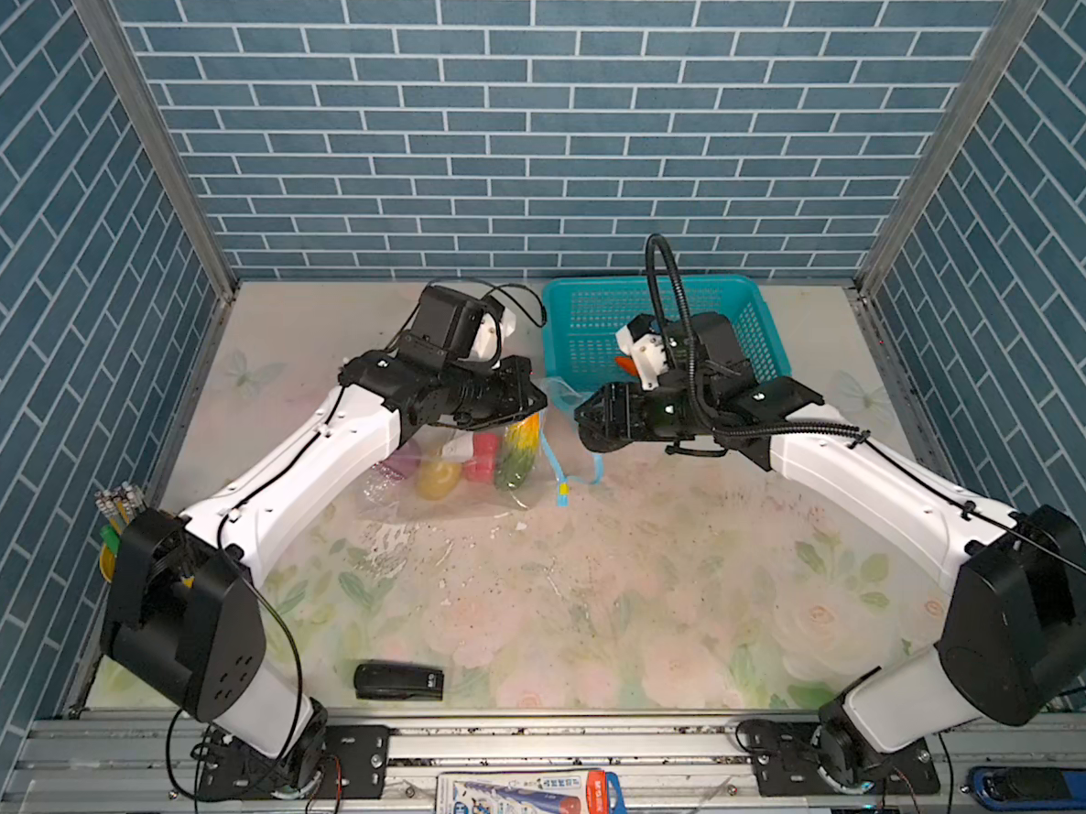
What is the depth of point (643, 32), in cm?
91.6
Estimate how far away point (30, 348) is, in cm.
77.0
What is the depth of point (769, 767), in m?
0.747
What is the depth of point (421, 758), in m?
0.766
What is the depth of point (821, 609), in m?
0.866
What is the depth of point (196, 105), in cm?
99.5
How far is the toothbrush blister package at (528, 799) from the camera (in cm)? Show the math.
Edges: (432, 799), (625, 799)
Physical size ≈ 21.0 cm
Size in the image = 625 − 432 = 193 px
Focal length ≈ 670 px
Distance from the camera = focal length × physical size / size in the image = 670 × 21.0 / 193 = 72.9 cm
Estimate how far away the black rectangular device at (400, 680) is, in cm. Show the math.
Edges: (355, 680), (446, 680)
Physical size ≈ 10.4 cm
Size in the image = 446 − 355 = 91 px
Distance from the camera = focal length × physical size / size in the image = 670 × 10.4 / 91 = 76.6 cm
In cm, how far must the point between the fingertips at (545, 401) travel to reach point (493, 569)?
25.2
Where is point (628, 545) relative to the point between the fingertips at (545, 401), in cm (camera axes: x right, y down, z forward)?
11.8, 20.6, 10.8
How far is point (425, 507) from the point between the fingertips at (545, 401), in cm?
26.2
